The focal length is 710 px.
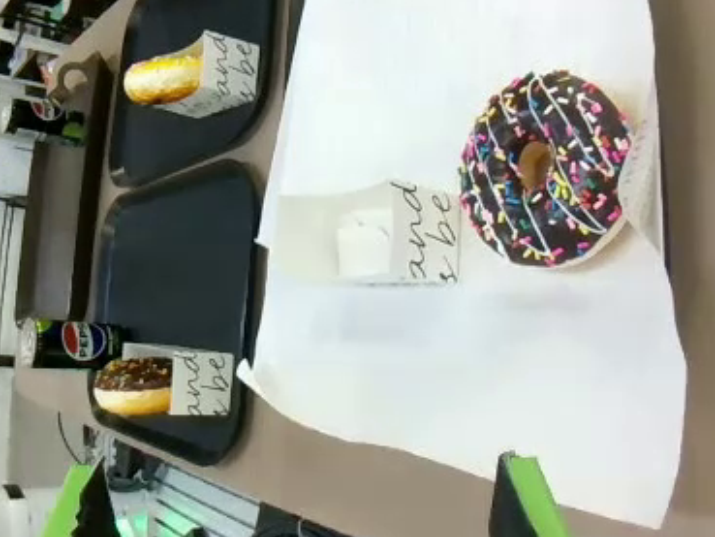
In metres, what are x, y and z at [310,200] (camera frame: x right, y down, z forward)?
(-0.029, -0.043, 0.446)

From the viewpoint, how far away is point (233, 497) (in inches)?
31.21

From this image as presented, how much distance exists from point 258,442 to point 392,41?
314 mm

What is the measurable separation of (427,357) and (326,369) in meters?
0.084

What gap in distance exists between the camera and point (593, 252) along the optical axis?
310 millimetres

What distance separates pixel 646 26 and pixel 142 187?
22.24 inches

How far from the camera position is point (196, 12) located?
0.677 m

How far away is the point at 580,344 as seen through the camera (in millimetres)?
327

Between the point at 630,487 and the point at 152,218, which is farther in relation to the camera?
the point at 152,218

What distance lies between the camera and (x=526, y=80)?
1.099 ft

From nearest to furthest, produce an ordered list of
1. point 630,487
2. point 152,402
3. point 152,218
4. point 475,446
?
point 630,487, point 475,446, point 152,402, point 152,218

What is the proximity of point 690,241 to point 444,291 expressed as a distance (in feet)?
0.465

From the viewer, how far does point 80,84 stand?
90.2 cm

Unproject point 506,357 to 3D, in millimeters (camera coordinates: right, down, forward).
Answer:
(78, 45, 359)

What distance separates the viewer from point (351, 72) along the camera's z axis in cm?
46.7

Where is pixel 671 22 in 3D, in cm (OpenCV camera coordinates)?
(15.7, -12.0, 31.3)

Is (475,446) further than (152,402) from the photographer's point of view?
No

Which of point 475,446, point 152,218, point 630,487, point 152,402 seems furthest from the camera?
point 152,218

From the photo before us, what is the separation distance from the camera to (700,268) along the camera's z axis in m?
0.295

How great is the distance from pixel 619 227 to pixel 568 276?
0.042m

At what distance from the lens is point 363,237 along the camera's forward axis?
16.32 inches

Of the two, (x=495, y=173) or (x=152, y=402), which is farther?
(x=152, y=402)

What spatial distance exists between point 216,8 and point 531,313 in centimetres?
46.4
